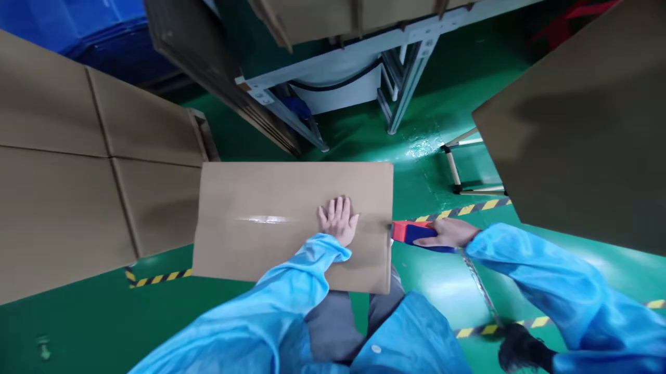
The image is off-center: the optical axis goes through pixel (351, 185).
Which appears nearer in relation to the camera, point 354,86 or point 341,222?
point 341,222

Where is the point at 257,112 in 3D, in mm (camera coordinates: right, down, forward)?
(-319, -329, 564)

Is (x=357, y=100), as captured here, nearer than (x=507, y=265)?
No

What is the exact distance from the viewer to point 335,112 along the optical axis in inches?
41.52

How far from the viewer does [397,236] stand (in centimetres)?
40.4

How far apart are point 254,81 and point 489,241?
667 millimetres

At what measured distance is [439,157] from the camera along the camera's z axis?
3.420 feet

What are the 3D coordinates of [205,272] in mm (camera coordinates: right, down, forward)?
(-495, 394, 565)

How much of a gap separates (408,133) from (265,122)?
83.6 cm

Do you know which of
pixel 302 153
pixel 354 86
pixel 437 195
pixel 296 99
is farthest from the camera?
pixel 302 153

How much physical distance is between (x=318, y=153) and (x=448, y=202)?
96.3 cm

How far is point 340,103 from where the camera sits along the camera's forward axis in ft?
3.087

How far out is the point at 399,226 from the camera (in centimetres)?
40.5

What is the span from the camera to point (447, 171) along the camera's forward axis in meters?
1.032

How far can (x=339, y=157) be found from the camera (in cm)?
118.5

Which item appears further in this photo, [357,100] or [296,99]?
[357,100]

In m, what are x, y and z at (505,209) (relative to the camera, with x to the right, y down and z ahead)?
(0.931, 0.196, 1.004)

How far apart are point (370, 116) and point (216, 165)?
90.8 centimetres

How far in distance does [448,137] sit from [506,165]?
613mm

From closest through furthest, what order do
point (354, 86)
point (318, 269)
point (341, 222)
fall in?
1. point (318, 269)
2. point (341, 222)
3. point (354, 86)

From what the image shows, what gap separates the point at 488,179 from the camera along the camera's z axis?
1044 millimetres

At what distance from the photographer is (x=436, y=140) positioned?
1071mm

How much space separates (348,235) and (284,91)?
78.0 cm
